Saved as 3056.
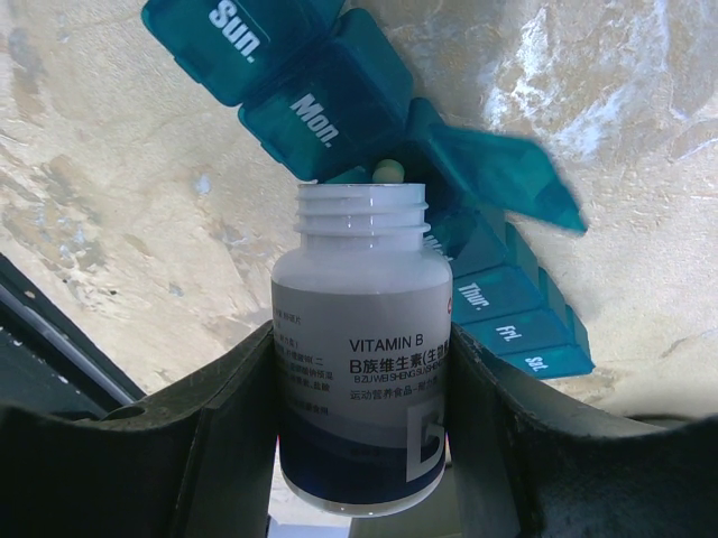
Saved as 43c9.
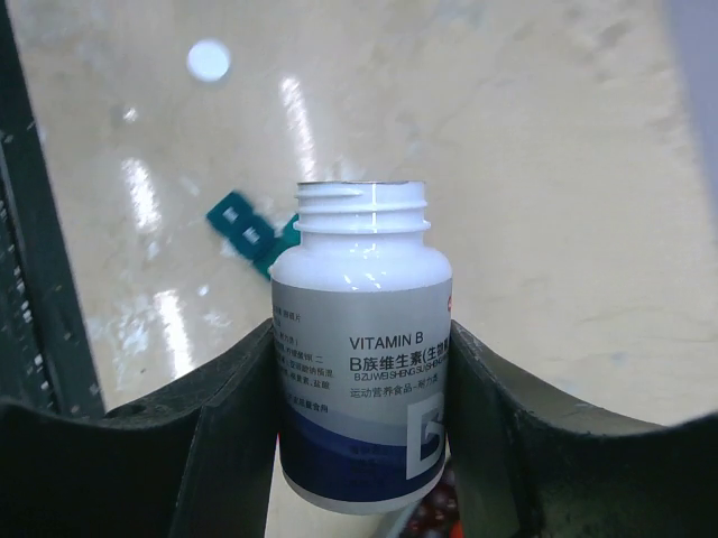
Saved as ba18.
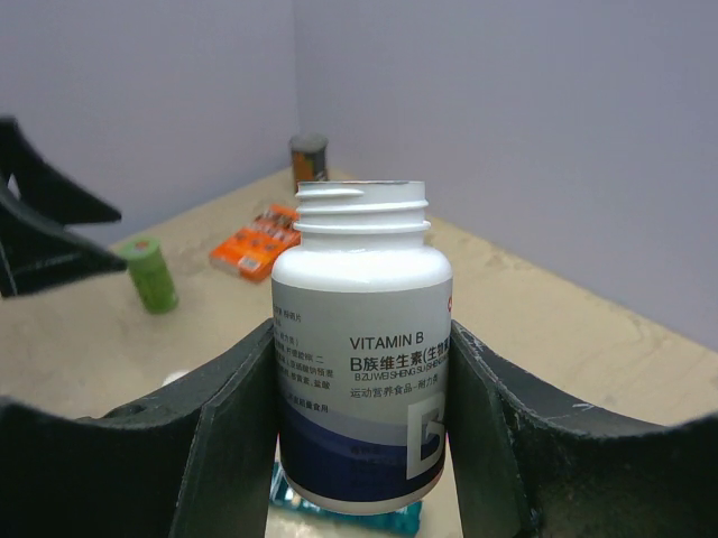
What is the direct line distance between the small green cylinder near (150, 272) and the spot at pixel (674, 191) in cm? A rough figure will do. 69
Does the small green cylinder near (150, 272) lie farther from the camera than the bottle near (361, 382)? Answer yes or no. Yes
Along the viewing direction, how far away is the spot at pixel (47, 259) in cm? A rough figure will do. 34
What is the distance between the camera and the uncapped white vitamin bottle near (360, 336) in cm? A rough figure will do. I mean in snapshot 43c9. 10
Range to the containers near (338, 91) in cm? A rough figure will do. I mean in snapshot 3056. 11
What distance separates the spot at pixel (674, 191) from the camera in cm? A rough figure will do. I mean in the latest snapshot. 55
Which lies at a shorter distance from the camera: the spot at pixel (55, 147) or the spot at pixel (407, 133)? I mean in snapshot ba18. spot at pixel (55, 147)
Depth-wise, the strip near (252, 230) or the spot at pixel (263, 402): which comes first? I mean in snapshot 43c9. spot at pixel (263, 402)
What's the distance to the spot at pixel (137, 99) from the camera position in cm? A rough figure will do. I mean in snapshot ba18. 72
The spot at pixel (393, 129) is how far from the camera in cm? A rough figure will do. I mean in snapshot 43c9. 46
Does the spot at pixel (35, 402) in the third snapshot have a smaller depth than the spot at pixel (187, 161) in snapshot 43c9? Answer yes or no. No
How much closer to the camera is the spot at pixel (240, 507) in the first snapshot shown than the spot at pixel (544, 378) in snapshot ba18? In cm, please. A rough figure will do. 47
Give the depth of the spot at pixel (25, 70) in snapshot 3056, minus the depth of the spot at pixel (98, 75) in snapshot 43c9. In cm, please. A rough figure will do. -28
